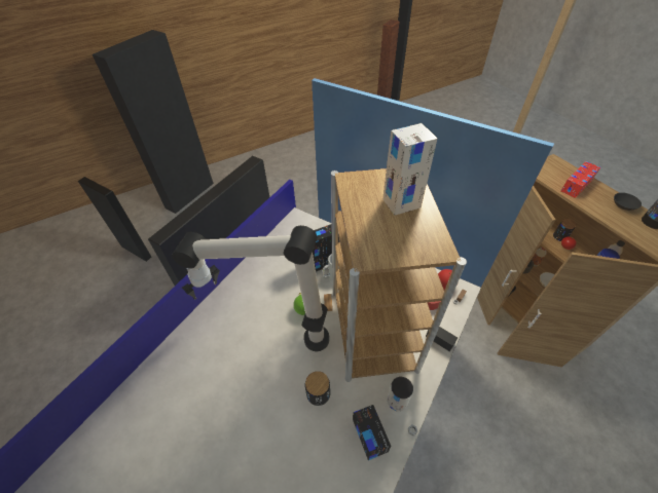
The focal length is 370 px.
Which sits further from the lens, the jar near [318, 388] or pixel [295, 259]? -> It would be the jar near [318, 388].
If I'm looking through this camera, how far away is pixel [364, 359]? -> 1.27 m from the camera.
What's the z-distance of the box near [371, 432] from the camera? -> 1.06 m, roughly.
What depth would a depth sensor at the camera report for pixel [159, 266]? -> Around 2.72 m.
